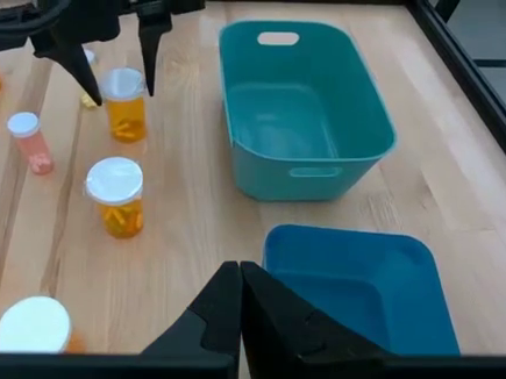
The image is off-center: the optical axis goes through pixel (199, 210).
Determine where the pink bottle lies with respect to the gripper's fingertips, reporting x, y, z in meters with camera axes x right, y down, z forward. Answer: -0.166, -0.094, 0.222
